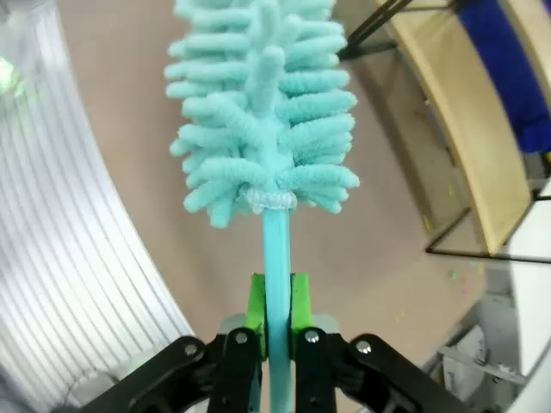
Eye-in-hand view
Operator: Range to the point at 159,249? [centimetres] Leave out the unit.
Robot: 42.5
Operator: I'd like to know which is nearer the camera: the point at 541,276 or the point at 367,244.
Robot: point at 367,244
Operator: How much distance separates the camera from the point at 186,302? [centimetres] Leave out the unit.
Robot: 43.4
Operator: Give the depth of the point at 168,214 relative to the camera. [centimetres] Leave out the unit.
Robot: 43.0
Operator: How far apart are the point at 186,302 and the point at 159,249 in real space, point to point? [centimetres] Leave out the unit.
Robot: 8.7
Operator: which one is more distant the point at 207,360 or the point at 231,292
Robot: point at 231,292
Operator: I need the actual distance from the point at 207,360 to the point at 168,214, not the on-screen one. [centimetres] Leave out the unit.
Robot: 36.4
